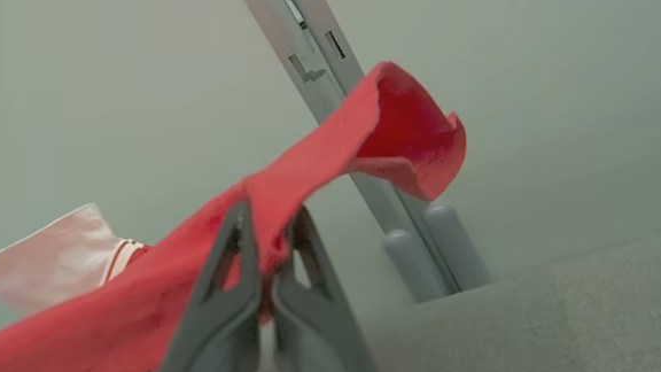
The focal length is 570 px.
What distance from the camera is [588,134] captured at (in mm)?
647

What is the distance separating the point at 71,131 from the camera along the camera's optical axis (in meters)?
0.654

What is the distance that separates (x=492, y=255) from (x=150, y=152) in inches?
17.04

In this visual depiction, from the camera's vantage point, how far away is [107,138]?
660 mm

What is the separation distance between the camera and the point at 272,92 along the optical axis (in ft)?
2.054

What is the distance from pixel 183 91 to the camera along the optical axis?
0.626m

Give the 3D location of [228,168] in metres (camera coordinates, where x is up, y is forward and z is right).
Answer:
(0.022, 0.680, -0.126)

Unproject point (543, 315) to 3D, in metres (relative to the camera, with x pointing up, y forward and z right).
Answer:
(-0.073, 0.340, 0.118)

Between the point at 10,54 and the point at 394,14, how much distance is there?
434 millimetres

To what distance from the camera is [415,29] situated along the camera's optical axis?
1.959ft

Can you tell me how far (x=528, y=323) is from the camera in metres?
0.340

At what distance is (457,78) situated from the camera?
0.628 meters

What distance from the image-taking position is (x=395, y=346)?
1.207ft

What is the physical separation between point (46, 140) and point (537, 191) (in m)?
0.590

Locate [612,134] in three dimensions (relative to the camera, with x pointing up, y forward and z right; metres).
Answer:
(0.055, 0.646, 0.296)
